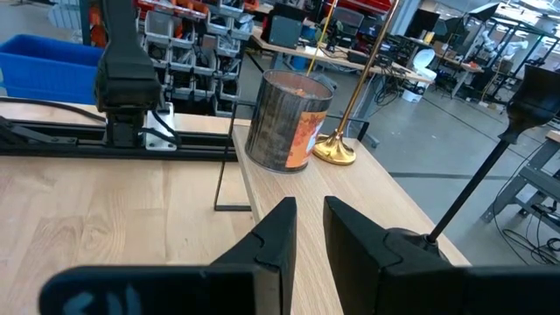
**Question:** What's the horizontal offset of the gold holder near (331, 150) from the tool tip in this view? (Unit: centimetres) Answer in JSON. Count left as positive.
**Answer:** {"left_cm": -5.3}

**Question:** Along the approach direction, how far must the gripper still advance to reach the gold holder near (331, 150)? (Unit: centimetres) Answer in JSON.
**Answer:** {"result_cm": 24.5}

